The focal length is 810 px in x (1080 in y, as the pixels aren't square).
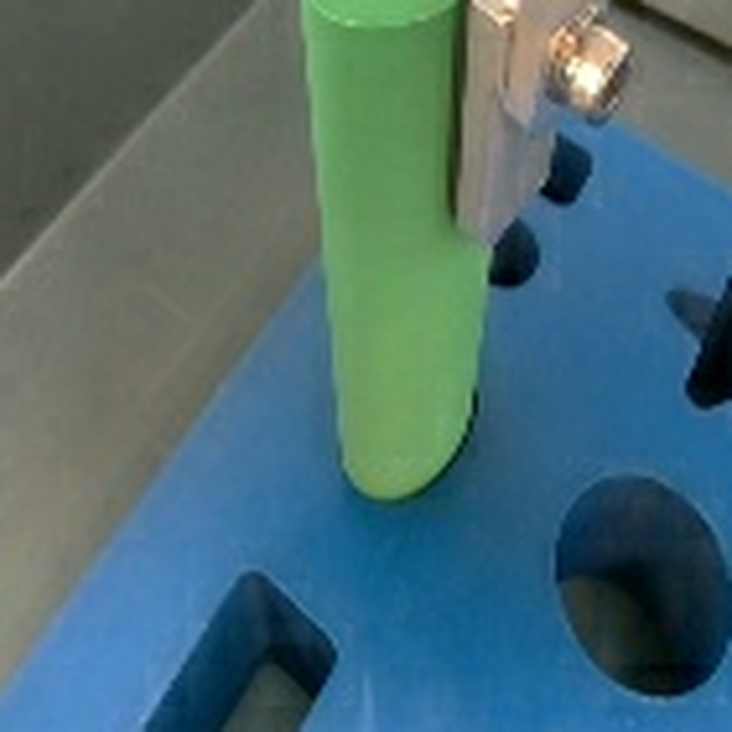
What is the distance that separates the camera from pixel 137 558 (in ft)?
0.666

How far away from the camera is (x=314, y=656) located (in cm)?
21.2

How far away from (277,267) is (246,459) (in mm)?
101

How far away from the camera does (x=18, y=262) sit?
30.4cm

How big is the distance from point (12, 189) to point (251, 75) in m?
0.106

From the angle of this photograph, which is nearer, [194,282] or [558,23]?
[558,23]

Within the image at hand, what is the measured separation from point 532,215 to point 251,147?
0.131 m

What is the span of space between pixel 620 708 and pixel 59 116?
245 mm

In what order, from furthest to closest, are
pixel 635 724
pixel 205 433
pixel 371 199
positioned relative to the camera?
1. pixel 205 433
2. pixel 635 724
3. pixel 371 199

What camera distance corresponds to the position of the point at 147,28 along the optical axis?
1.064 feet

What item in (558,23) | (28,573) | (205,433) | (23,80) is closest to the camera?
(558,23)

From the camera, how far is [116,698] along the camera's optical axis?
0.619 ft

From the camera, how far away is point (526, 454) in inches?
8.46

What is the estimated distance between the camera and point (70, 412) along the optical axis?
10.90 inches

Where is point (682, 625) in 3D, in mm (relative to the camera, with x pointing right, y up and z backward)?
(89, -54, -228)

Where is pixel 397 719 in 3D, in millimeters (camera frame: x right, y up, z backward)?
(7, -59, -187)

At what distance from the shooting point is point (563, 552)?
224mm

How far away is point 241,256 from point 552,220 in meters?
0.119

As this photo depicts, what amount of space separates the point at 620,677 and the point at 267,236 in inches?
6.65

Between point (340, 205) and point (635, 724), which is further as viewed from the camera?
point (635, 724)

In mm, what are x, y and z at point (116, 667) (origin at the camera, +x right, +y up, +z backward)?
(-58, -52, -192)

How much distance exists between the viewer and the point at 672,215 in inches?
9.83

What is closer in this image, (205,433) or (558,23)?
(558,23)
